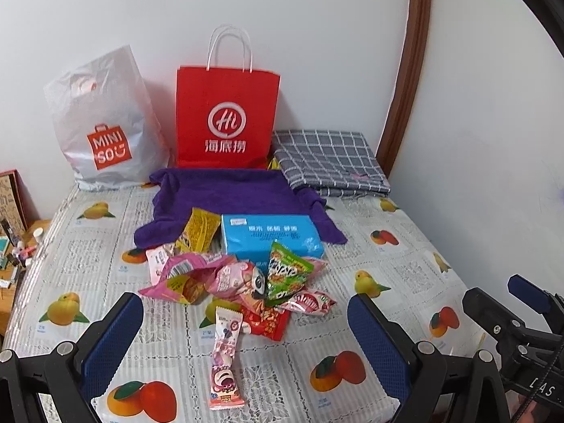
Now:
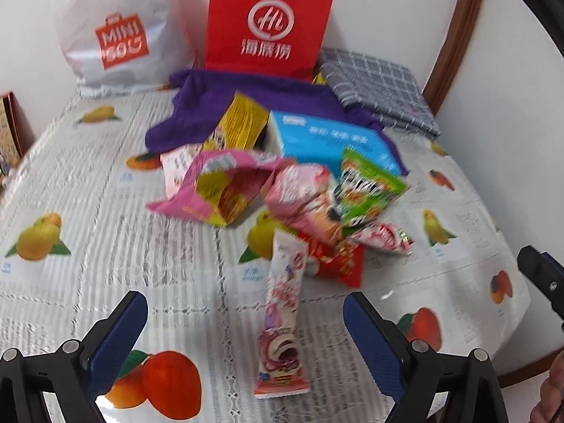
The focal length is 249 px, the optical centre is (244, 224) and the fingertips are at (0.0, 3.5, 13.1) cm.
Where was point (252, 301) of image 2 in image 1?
[208, 351]
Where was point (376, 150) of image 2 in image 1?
[303, 235]
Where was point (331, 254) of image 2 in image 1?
[258, 319]
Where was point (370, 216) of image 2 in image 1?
[292, 290]
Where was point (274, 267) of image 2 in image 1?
[217, 330]
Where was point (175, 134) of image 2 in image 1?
[155, 234]
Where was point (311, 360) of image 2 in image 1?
[248, 387]
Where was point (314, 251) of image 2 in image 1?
[247, 318]
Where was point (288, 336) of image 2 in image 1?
[226, 370]
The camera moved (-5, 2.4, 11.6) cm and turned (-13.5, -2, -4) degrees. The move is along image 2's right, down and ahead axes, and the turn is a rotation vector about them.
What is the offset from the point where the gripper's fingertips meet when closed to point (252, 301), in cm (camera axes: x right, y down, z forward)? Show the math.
In image 1: (208, 351)
Lens distortion: too large to triangulate
Depth by eye ≈ 19.0 cm
Right of the camera ≈ 0.6 cm
Down from the camera ≈ 6.1 cm
Offset = (right, down, depth) - fingertips = (0.6, 6.1, 19.0) - (0.0, 3.5, 13.1) = (0.6, 2.6, 5.9) cm
Between the fingers? no
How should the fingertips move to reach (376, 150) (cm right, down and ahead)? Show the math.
In image 1: (303, 235)
Lens distortion: too large to triangulate
Depth by eye ≈ 25.7 cm
Right of the camera ≈ 15.6 cm
Down from the camera ≈ -8.7 cm
Offset = (right, down, depth) - fingertips = (15.6, -8.7, 25.7) - (0.0, 3.5, 13.1) = (15.6, -12.2, 12.6) cm
Between the fingers? no
